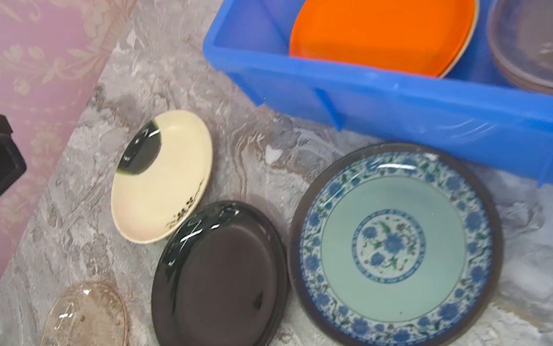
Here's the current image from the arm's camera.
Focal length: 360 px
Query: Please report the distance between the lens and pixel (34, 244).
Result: 0.51 m.
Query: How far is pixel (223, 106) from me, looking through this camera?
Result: 0.42 m.
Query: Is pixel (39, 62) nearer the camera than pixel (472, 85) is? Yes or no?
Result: No.
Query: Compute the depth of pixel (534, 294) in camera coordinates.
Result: 0.22 m.
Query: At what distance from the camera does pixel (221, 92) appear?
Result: 0.43 m.
